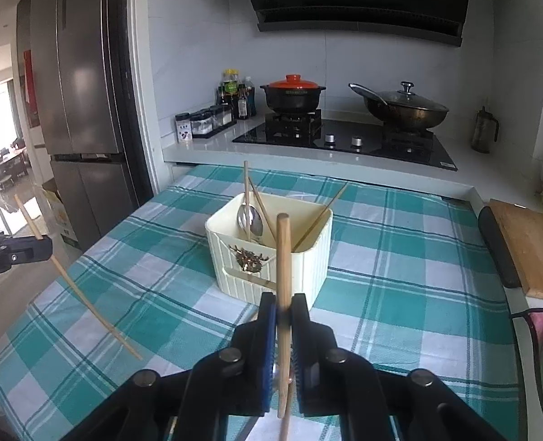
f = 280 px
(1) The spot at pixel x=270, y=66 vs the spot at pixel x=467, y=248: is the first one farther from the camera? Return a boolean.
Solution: True
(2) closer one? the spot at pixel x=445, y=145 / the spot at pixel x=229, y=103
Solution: The spot at pixel x=445, y=145.
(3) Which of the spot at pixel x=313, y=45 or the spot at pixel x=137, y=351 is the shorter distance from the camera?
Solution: The spot at pixel x=137, y=351.
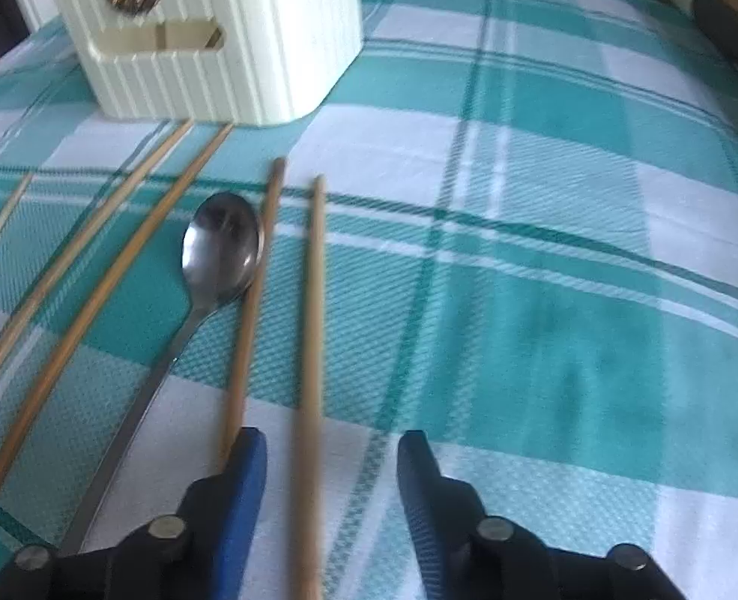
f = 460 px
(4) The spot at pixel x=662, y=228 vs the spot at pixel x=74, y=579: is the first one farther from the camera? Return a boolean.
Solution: True
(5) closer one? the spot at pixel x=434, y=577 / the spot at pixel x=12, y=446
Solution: The spot at pixel x=434, y=577.
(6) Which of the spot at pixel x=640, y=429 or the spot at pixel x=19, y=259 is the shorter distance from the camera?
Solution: The spot at pixel x=640, y=429.
